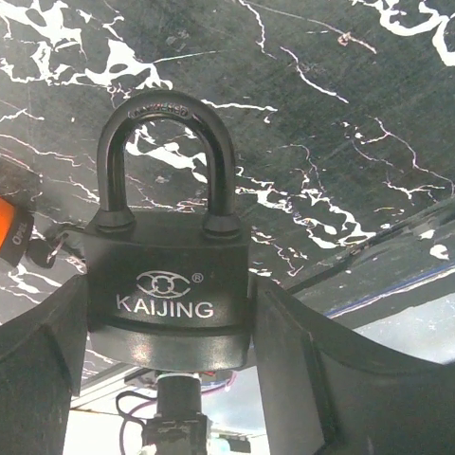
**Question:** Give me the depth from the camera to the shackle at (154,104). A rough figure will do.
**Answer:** 11 cm.

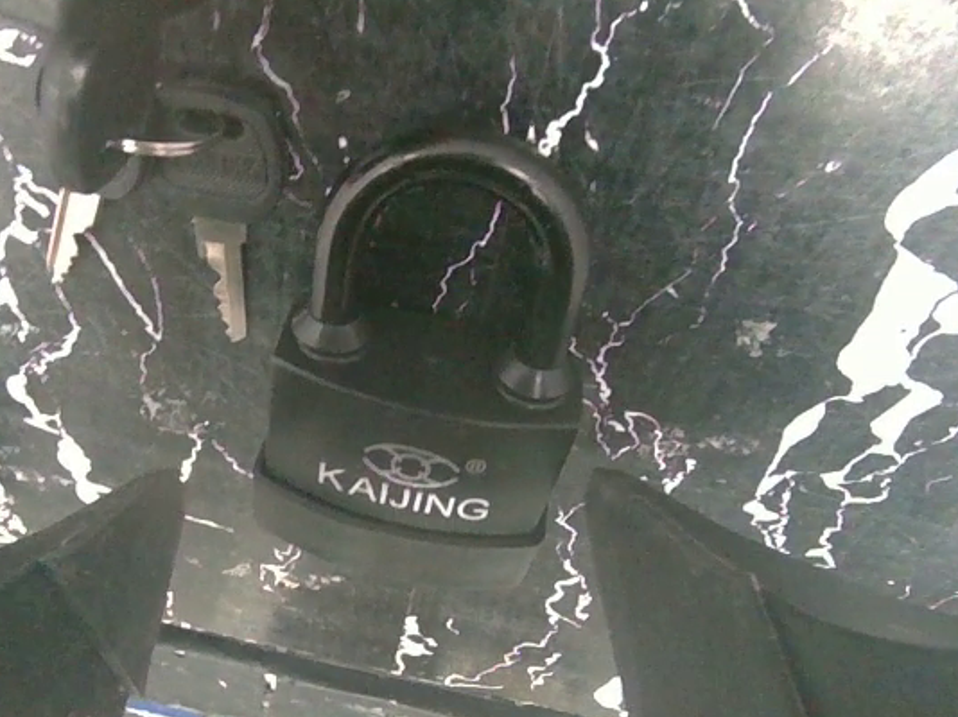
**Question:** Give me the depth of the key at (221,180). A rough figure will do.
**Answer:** 12 cm.

